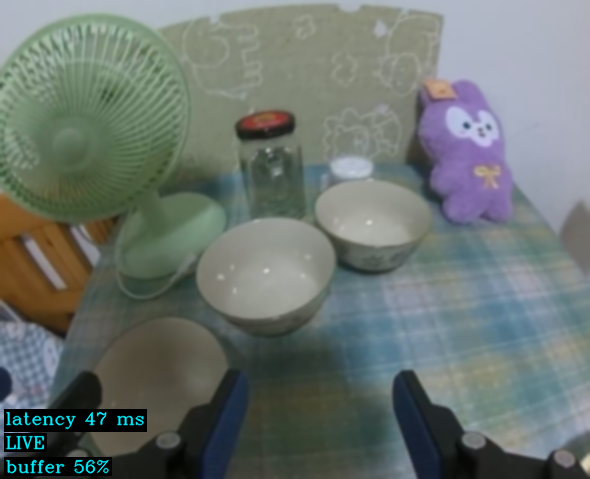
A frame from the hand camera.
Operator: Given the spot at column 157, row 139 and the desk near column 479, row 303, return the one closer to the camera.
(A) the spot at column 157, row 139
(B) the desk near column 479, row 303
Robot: A
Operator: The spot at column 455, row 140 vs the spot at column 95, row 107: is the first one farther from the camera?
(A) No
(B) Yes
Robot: B
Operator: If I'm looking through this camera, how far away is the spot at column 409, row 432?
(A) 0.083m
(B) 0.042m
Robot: A
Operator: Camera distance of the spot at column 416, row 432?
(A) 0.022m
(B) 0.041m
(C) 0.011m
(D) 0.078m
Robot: D
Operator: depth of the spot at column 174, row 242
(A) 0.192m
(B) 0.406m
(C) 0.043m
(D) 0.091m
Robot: B
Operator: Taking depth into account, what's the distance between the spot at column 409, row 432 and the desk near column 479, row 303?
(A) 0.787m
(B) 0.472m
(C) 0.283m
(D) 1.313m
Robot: C
